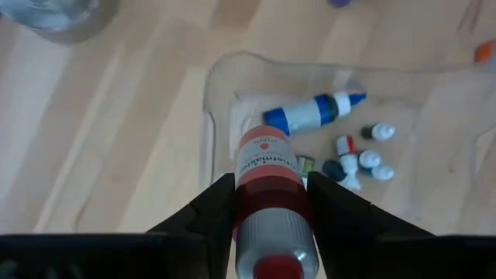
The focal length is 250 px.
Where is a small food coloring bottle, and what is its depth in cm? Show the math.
Position in the image: (364, 157)
Opposite edges: (359, 159), (380, 159)
Apparent size = 380 − 359 = 21 px
Real size ≈ 2.1 cm
Depth = focal length × real size ÷ apparent size = 250 × 2.1 ÷ 21 = 25.0 cm
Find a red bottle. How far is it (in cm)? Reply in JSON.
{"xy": [268, 197], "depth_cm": 9.0}
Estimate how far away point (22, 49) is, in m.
0.310
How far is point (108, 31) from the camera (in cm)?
31.1
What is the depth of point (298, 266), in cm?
7.2
